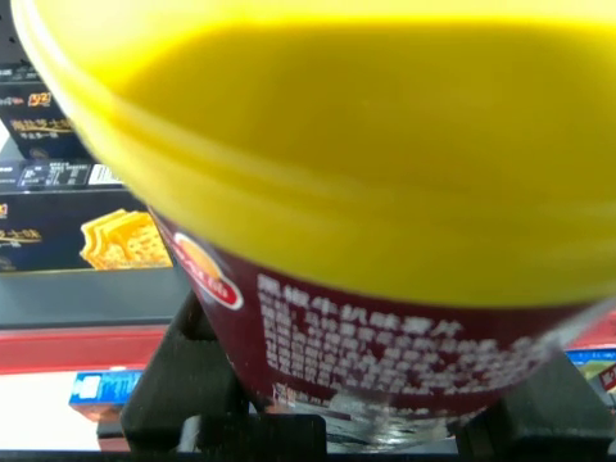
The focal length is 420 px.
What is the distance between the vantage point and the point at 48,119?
0.404 meters

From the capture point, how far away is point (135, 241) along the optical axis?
347mm

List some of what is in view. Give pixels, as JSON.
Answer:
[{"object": "yellow lid", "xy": [384, 153]}]

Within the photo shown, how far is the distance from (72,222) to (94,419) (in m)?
0.493

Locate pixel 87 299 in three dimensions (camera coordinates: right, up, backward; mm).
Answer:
(-189, -59, -357)

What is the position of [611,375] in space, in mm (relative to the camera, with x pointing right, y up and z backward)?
(522, -249, -709)

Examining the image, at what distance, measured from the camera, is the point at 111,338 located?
13.64 inches

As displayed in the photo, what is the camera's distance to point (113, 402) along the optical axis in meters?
0.610

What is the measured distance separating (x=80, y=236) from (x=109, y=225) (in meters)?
0.030

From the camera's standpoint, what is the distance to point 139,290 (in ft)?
1.203

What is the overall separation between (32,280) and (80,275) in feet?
0.128

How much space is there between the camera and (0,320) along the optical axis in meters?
0.340

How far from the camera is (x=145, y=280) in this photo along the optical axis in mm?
373

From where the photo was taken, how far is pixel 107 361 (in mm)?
359

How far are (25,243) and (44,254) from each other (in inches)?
0.74
